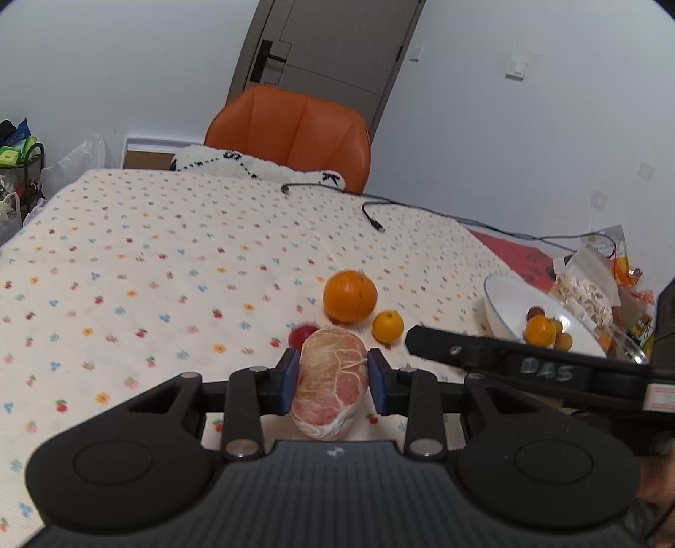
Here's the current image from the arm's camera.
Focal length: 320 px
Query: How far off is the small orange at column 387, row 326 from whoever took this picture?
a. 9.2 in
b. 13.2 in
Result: a
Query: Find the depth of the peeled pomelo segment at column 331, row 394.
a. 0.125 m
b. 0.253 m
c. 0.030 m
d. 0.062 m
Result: a
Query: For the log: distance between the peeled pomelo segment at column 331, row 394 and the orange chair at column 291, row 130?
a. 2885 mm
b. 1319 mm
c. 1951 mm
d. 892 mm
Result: d
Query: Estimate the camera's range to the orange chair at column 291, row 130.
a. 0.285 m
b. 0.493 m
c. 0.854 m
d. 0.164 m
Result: c
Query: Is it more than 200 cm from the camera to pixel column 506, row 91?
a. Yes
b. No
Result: b
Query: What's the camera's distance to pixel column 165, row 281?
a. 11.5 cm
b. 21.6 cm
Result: b
